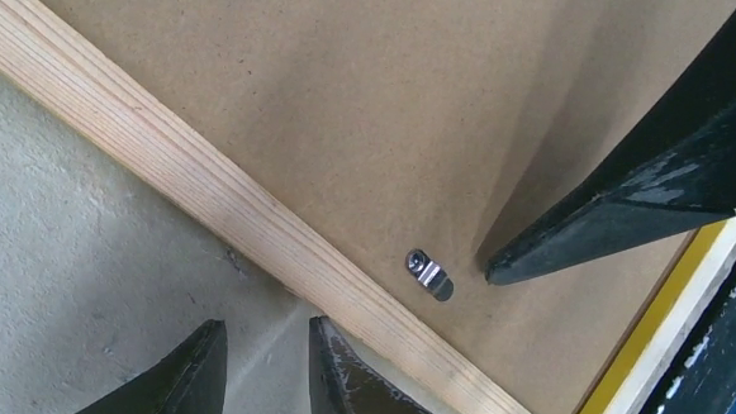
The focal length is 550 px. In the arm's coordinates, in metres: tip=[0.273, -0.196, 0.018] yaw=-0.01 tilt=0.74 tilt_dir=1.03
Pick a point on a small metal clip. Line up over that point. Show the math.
Small metal clip: pixel (425, 270)
Spot straight below the gripper: (257, 320)
Gap right in the picture ≈ 0.051 m
Gap up in the picture ≈ 0.012 m
Picture right, in the arm's axes = (cos(yaw), sin(yaw)) = (cos(-0.01), sin(-0.01)) = (1.000, -0.010)
Picture up, in the arm's axes = (-sin(yaw), cos(yaw)) = (0.010, 1.000)
Move = gap right × picture right + gap up × picture up = 0.051 × (1.000, -0.010) + 0.012 × (0.010, 1.000) = (0.051, 0.011) m
New position = tip + move = (0.273, -0.196) + (0.051, 0.011) = (0.324, -0.185) m
Distance to move = √(0.051² + 0.011²) = 0.052 m
Lined up to begin with (within 0.02 m)? 0.052 ≥ 0.02, so no
